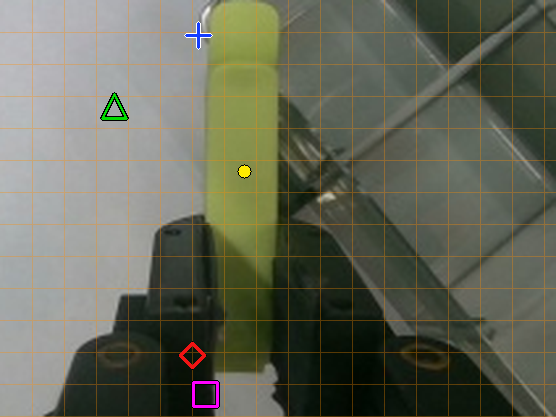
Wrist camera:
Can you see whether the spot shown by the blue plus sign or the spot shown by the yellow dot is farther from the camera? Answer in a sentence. Of the spot shown by the blue plus sign and the spot shown by the yellow dot, the one with the larger depth is the spot shown by the blue plus sign.
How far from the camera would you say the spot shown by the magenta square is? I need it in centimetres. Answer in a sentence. The spot shown by the magenta square sits 7.2 cm from the camera.
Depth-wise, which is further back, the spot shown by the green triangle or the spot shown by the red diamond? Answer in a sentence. Looking at the spot shown by the green triangle and the spot shown by the red diamond, the one further back is the spot shown by the green triangle.
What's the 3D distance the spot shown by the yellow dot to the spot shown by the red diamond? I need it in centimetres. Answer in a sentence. Going straight from the spot shown by the yellow dot to the spot shown by the red diamond covers 2.9 cm.
